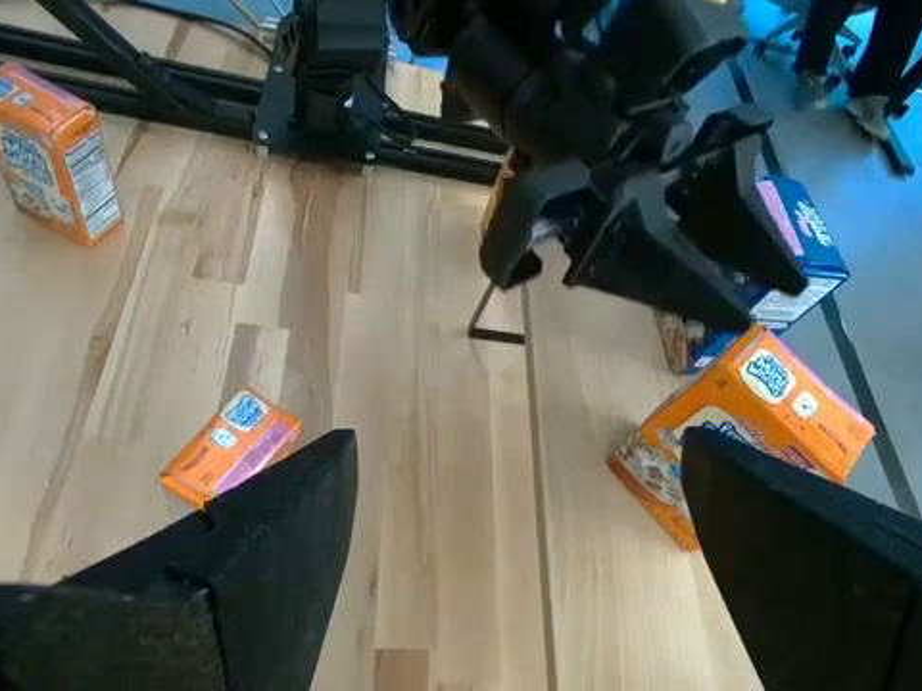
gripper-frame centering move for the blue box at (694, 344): Right: 13.6 centimeters, down: 8.6 centimeters
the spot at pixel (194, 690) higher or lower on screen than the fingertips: Lower
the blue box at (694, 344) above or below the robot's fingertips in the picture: Above
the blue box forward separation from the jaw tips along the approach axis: 28.8 centimeters
